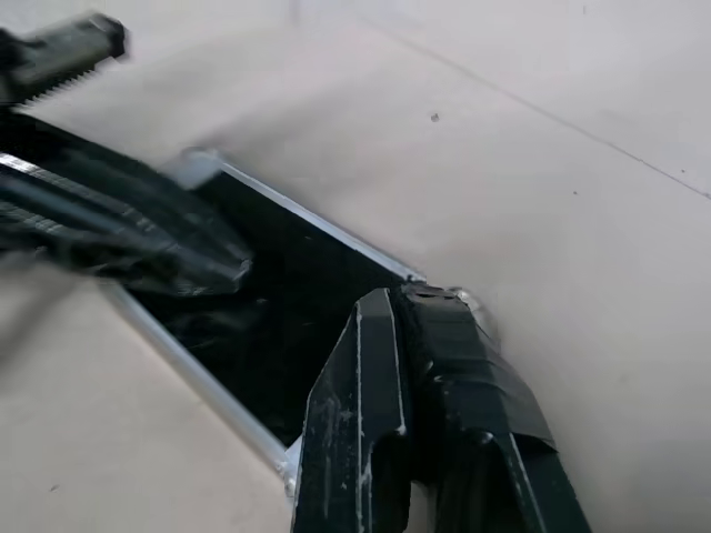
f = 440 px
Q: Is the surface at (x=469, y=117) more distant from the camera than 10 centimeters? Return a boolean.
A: true
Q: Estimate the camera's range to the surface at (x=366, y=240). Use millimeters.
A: 137 millimeters
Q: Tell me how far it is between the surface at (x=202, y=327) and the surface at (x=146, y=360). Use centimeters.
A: 1.7 centimeters
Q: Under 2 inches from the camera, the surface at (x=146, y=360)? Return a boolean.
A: false
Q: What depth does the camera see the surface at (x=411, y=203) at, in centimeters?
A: 15.2 centimeters
